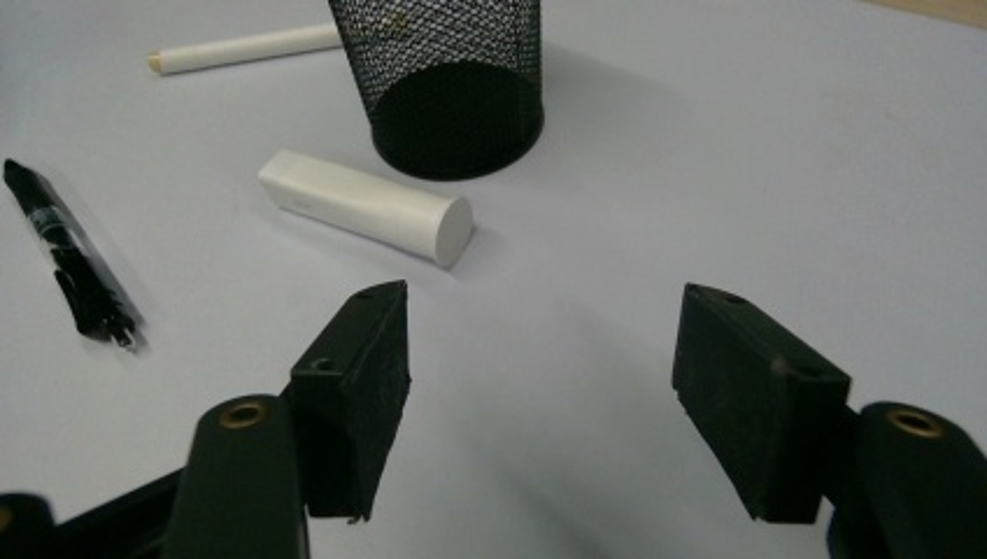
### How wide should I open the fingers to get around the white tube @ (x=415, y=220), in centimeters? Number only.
2

